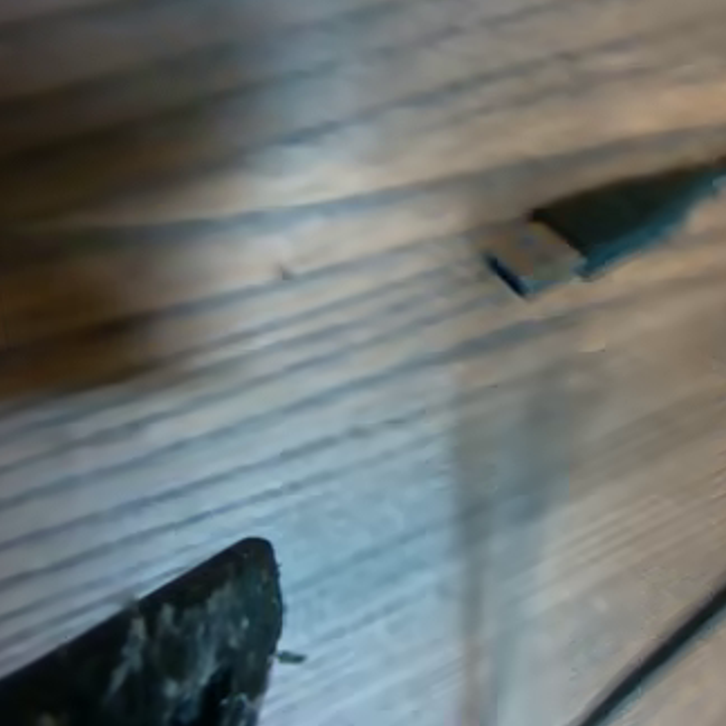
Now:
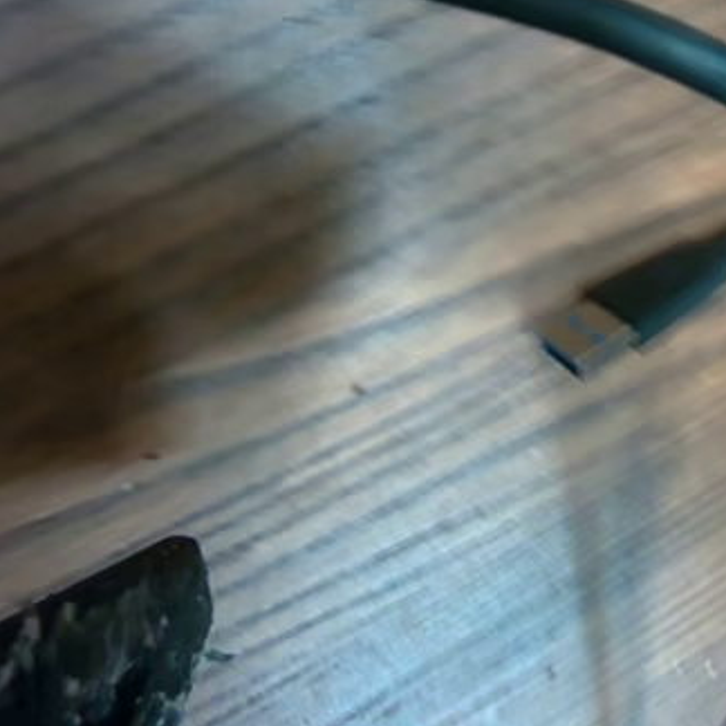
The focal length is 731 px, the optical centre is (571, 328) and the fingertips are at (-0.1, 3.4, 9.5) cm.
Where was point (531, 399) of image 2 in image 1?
[464, 311]
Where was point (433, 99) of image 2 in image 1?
out of view
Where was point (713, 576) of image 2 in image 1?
[615, 515]
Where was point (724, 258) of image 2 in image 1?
[679, 198]
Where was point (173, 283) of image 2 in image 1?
[89, 120]
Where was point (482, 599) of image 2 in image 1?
[387, 511]
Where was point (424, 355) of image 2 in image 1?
[360, 247]
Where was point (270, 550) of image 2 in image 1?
[165, 433]
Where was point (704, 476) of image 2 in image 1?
[623, 413]
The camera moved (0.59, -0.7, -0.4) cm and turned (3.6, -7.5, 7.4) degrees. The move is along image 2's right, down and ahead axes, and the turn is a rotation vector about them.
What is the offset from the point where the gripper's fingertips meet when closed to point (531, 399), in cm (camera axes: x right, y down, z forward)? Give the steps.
Same point in image 1: (464, 311)
Lens distortion: small
Corrected for the turn = (464, 311) rotated by (-3.6, 7.5, -7.4) degrees = (562, 364)
Shift in y = 364 - 399 = -35 px
Pixels from centre = 364 - 328 = 36 px
Depth = (focal length × move down - pixels from centre × move ahead) / shift = (731 × (-0.7) - 36 × (-0.4)) / (-35) = (-511.7 - (-14.4)) / (-35) = -497.3 / (-35) = 14.2 cm
Right of the camera = (x - centre x) × depth / focal length = (531 - 571) × 14.2 / 731 = -0.8 cm
Down from the camera = (y - centre y) × depth / focal length = (399 - 328) × 14.2 / 731 = 1.4 cm
Offset = (right, down, depth) - fingertips = (-0.8, 1.4, 14.2) - (-0.1, 3.4, 9.5) = (-0.7, -2.0, 4.7) cm
Between the fingers? no
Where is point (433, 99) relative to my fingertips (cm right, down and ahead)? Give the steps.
Same point in image 1: out of view, so can't triangulate
Estimated depth ≈ 12.0 cm
Right of the camera = (x - centre x) × depth / focal length = (433 - 571) × 12.0 / 731 = -2.3 cm
Down from the camera = (y - centre y) × depth / focal length = (99 - 328) × 12.0 / 731 = -3.8 cm
Offset = (right, down, depth) - fingertips = (-2.3, -3.8, 12.0) - (-0.1, 3.4, 9.5) = (-2.2, -7.2, 2.5) cm
Between the fingers? no
